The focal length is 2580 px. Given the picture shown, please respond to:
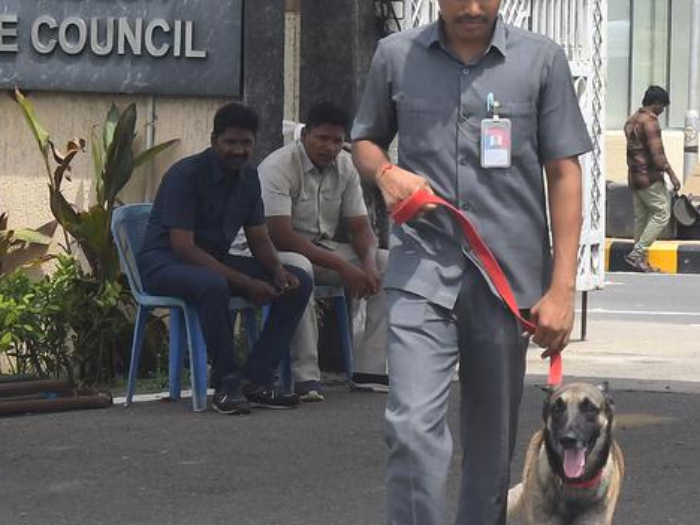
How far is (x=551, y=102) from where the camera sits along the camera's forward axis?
6512 millimetres

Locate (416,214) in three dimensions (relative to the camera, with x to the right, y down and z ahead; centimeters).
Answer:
(17, -12, 643)

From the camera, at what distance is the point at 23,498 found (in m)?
9.41

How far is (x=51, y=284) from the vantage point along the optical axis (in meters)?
12.6

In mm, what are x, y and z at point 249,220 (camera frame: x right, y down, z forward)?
(-464, -193, 11960)

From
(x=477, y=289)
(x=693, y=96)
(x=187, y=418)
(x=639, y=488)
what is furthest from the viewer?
(x=693, y=96)

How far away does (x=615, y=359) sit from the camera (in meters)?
14.9

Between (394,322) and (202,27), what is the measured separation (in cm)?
684

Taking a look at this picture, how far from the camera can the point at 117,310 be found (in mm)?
12750

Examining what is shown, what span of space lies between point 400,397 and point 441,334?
0.64 feet

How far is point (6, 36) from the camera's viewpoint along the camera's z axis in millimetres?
13373

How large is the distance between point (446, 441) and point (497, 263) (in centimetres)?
46

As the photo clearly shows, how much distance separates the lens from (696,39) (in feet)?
92.5

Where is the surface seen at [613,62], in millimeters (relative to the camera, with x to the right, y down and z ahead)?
(2994, -2278, 29175)

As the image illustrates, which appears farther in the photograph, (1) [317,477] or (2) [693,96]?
(2) [693,96]

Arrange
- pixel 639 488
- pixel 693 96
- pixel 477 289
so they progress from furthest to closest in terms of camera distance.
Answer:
pixel 693 96 > pixel 639 488 > pixel 477 289

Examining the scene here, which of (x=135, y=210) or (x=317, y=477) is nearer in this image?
(x=317, y=477)

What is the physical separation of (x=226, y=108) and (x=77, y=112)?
1.66 meters

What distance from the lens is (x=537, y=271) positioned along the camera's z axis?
655 centimetres

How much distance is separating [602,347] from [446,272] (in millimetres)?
9337

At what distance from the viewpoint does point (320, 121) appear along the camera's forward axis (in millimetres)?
12015

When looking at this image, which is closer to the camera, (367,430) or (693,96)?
(367,430)

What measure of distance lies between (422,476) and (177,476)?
12.0 ft
